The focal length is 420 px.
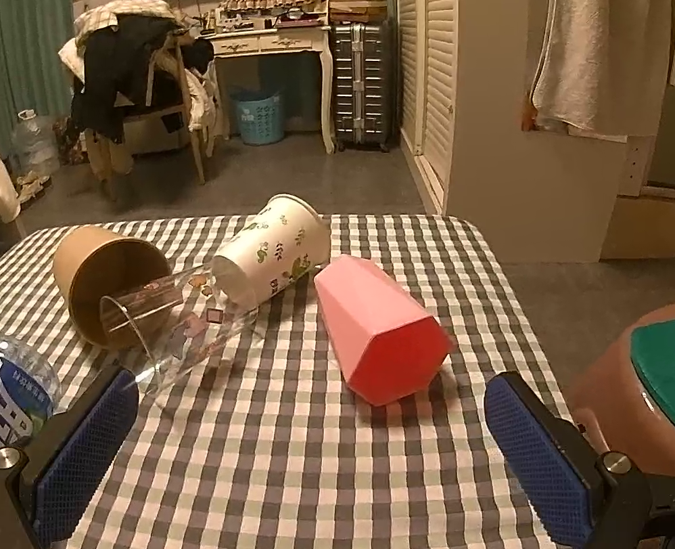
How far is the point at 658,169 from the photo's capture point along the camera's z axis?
3.699 ft

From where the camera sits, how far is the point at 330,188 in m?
1.853

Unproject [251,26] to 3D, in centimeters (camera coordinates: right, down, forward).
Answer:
(-45.3, -133.6, 193.3)

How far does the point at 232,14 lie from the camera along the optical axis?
2.012 m

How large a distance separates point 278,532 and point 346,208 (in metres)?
1.558

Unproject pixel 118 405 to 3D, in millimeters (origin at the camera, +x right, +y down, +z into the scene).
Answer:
(-55, 34, 92)

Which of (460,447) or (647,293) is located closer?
(460,447)

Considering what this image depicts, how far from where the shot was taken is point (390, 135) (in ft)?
7.498

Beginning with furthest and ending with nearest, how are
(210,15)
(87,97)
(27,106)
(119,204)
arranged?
(27,106) → (210,15) → (119,204) → (87,97)

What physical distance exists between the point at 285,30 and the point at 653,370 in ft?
7.162

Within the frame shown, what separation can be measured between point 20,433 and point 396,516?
217 millimetres

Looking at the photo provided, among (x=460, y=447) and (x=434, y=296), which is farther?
(x=434, y=296)

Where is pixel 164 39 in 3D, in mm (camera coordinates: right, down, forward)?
(-672, -917, 1348)

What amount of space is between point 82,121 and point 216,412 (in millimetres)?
1808

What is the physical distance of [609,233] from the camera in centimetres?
125.2

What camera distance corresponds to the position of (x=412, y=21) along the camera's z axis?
1.740 m

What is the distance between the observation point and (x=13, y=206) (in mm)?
1257

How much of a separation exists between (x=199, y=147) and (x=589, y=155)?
5.618 ft

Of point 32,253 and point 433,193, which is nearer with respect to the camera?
point 32,253

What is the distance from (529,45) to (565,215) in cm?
54.9

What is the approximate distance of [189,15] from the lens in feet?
7.128

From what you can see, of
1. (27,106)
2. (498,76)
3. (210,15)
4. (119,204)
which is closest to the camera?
(498,76)

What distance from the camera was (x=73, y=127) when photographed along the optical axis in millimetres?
1594
